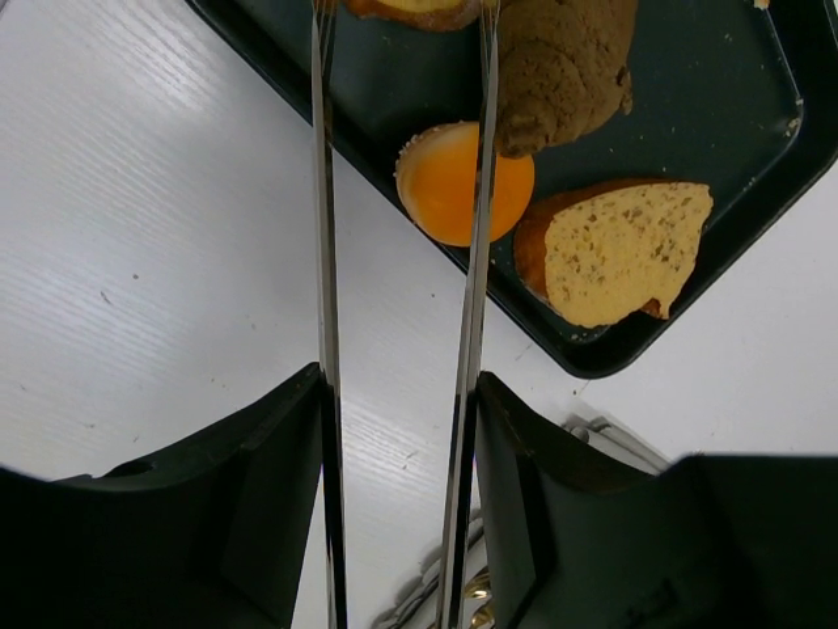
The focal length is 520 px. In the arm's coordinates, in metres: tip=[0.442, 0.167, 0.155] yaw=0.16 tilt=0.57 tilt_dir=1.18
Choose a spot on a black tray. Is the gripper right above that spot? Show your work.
Black tray: pixel (735, 112)
Going straight down, the gripper lands at: (327, 255)
Error right in the picture ~ 0.249 m
Error up in the picture ~ 0.069 m
Picture right, in the arm's axes = (cos(yaw), sin(yaw)) = (cos(0.16), sin(0.16)) = (0.987, 0.159)
Picture up, in the arm's axes = (-sin(yaw), cos(yaw)) = (-0.159, 0.987)
Move = error right * picture right + error up * picture up = 0.249 * (0.987, 0.159) + 0.069 * (-0.159, 0.987) = (0.235, 0.108) m
Target = tip + move = (0.442, 0.167) + (0.235, 0.108) = (0.677, 0.275) m
Distance to move = sqrt(0.235**2 + 0.108**2) = 0.259 m
Lined up (within 0.02 m)? 0.259 >= 0.02, so no
